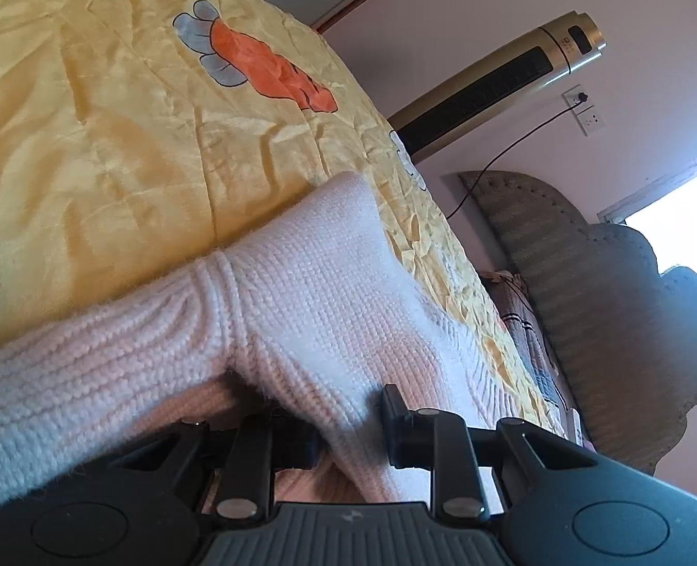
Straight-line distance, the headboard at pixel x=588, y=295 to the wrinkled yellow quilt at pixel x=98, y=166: 1503 millimetres.
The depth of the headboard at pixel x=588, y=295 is 1246 millimetres.
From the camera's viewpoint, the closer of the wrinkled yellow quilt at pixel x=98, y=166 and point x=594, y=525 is point x=594, y=525.
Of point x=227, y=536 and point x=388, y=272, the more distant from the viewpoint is point x=388, y=272.
